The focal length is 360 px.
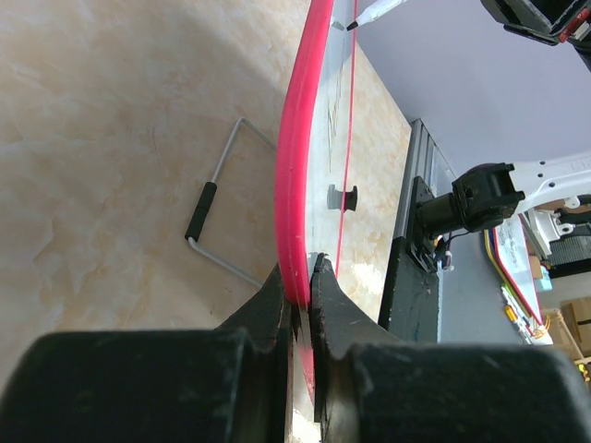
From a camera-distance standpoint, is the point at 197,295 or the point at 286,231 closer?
the point at 286,231

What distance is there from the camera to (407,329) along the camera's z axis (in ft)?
1.493

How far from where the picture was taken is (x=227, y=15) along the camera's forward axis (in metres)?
0.381

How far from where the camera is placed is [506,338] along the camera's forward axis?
78.4 cm

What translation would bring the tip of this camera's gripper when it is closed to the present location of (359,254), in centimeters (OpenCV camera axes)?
(7.1, 2.0, 28.9)

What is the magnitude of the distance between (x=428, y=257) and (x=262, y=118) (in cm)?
34.4

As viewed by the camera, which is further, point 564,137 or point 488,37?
point 564,137

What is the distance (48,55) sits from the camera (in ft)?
0.738

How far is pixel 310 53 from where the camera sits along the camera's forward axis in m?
0.083

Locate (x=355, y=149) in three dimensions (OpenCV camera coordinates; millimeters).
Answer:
(80, -105, 521)

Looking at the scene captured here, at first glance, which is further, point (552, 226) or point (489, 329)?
point (552, 226)

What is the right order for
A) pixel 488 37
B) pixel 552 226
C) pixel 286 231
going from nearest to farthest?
pixel 286 231, pixel 488 37, pixel 552 226

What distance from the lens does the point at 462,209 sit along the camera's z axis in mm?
540

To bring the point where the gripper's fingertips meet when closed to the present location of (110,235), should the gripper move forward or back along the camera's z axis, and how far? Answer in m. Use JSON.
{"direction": "forward", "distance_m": 0.072}

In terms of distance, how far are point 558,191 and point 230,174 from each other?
0.451 meters

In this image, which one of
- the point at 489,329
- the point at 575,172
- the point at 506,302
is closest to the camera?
the point at 575,172

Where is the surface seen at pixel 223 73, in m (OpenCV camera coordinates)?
(-0.075, -0.144, 0.347)

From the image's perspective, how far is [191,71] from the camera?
12.43 inches

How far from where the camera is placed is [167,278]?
0.242 meters

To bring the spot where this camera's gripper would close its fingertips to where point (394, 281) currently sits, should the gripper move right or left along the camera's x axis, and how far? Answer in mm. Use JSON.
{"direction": "right", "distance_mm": 122}

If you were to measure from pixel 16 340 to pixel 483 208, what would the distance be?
52.3 cm

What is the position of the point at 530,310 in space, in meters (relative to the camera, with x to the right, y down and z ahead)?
(0.600, 0.231, 0.930)

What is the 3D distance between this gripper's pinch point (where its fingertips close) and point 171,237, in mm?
139

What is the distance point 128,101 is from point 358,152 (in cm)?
33.7

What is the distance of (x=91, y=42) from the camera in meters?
0.251

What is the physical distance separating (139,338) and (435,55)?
0.812 m

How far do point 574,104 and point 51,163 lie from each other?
2.827 ft
